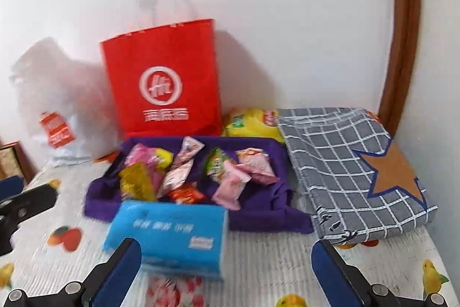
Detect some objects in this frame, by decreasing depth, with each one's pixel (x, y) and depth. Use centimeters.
yellow snack bag: [252, 122], 49.8 cm
red and white snack packet: [190, 146], 45.6 cm
gray checkered cushion: [320, 142], 45.2 cm
red paper bag: [163, 79], 40.3 cm
yellow snack packet: [165, 157], 39.0 cm
white plastic bag: [66, 104], 37.9 cm
red and white snack packet: [175, 178], 37.1 cm
red and white snack packet: [254, 162], 36.1 cm
red snack packet: [188, 193], 36.1 cm
purple fabric tray: [264, 209], 35.4 cm
red and white snack packet: [233, 181], 34.1 cm
yellow snack bag: [135, 183], 33.0 cm
blue box: [173, 239], 25.8 cm

